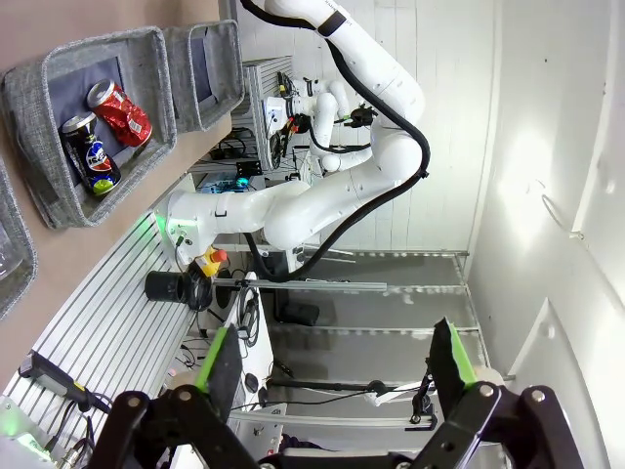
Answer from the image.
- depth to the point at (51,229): 15 in
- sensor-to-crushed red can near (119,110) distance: 17 in
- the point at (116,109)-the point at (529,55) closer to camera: the point at (116,109)
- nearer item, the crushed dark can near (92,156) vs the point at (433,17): the crushed dark can near (92,156)
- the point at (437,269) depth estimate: 160 in
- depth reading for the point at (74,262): 17 in
